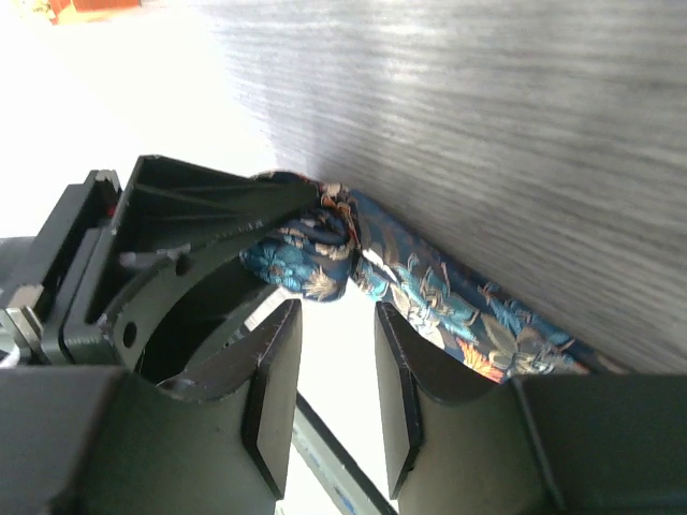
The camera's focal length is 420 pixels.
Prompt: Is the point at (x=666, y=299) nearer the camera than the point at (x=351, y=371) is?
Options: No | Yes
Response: Yes

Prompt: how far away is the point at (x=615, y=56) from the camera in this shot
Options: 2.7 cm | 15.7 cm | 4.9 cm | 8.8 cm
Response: 8.8 cm

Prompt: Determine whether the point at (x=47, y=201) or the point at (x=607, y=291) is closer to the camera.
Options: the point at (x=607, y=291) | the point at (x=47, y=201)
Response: the point at (x=607, y=291)

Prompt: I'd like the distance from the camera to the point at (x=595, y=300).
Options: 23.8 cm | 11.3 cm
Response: 11.3 cm

